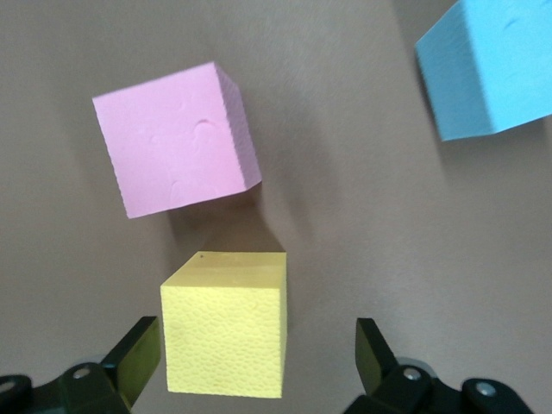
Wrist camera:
Sliding the yellow block at (225, 315) straight sideways in the image until it meets the light blue block at (486, 55), which direction would it travel: right or left? right
If columns are counted from the image's left edge, is the light blue block at (486, 55)'s column number minus the pink block at (175, 129)'s negative or positive? positive
If an object at the centre and the pink block at (175, 129) were listed from right to left, would the pink block at (175, 129) be listed before or after the centre object? after
